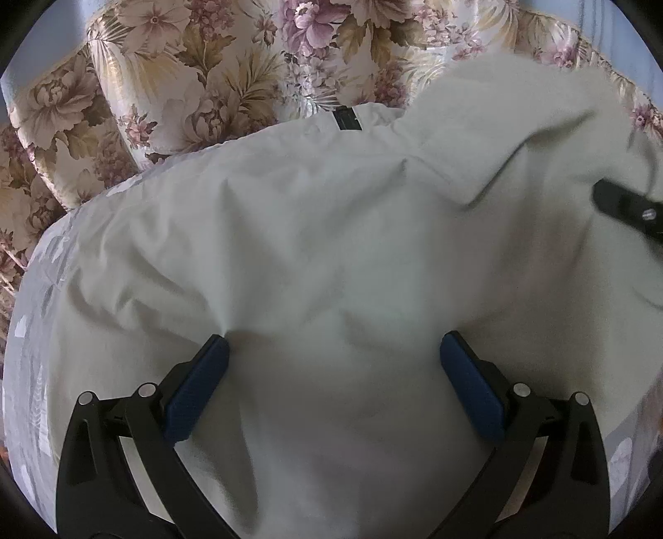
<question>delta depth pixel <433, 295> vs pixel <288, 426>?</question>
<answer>~24 millimeters</answer>
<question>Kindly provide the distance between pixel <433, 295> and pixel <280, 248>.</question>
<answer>~76 millimeters</answer>
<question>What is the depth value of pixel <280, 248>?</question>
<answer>~122 millimeters</answer>
